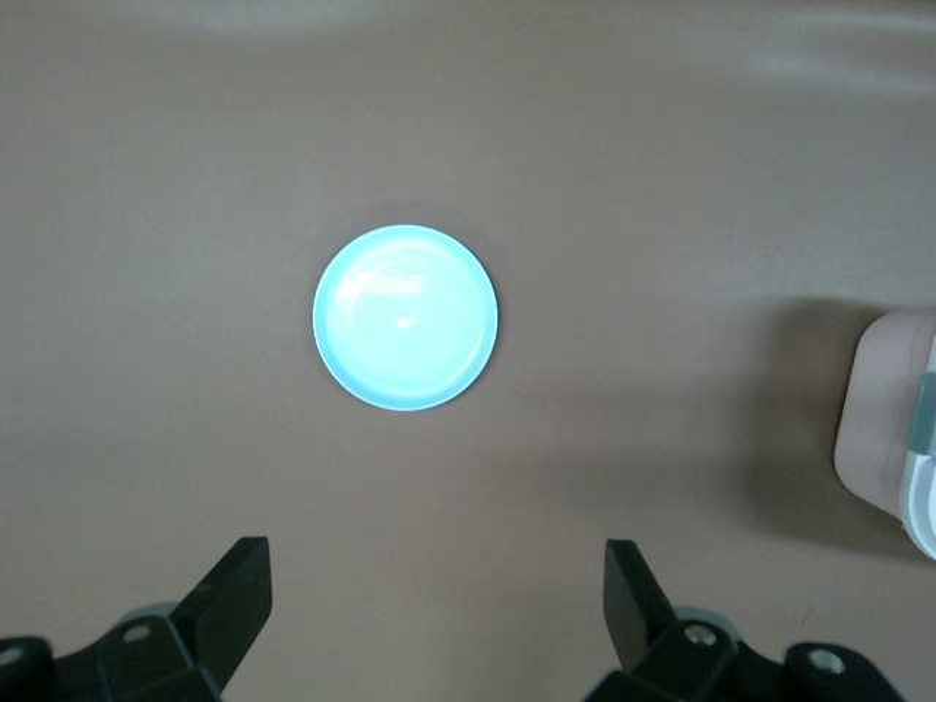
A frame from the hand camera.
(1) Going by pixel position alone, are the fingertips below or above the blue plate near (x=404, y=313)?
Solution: The fingertips appear below the blue plate near (x=404, y=313) in the picture.
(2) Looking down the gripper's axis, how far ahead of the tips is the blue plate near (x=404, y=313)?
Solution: Roughly 42.4 centimeters.
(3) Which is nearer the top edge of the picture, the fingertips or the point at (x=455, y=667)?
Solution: The fingertips are closer to the top edge than the point at (x=455, y=667).
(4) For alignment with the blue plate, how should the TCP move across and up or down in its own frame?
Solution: Adjust 6.0 centimeters left and 7.0 centimeters up.
